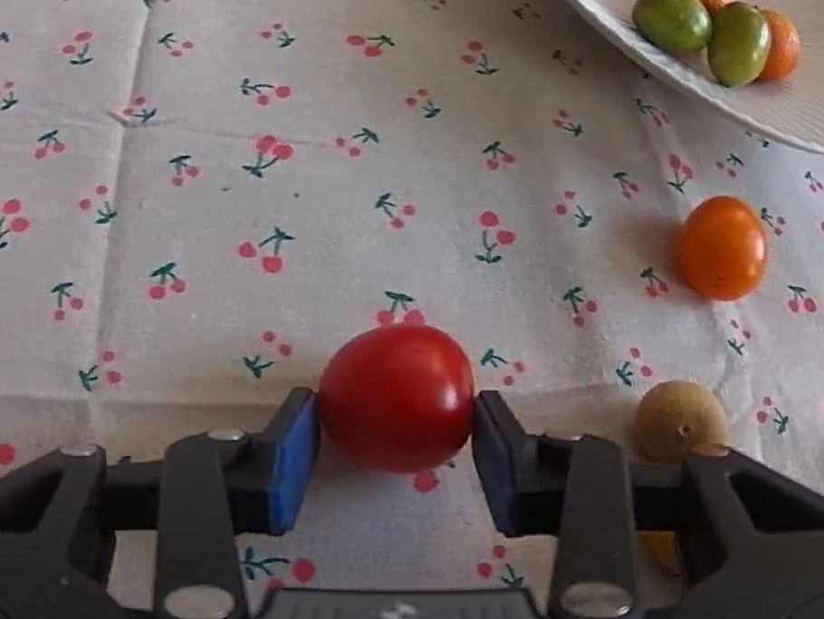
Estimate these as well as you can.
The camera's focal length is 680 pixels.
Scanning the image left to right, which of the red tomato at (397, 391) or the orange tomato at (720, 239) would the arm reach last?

the orange tomato

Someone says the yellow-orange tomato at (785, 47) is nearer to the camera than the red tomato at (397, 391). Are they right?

no

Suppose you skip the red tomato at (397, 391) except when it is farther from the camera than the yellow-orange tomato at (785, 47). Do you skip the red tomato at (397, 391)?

yes

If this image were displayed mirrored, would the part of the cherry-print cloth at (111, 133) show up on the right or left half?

right

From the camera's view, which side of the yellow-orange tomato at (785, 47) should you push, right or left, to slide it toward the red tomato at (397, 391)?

right

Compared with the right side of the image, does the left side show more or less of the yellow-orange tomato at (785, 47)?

less

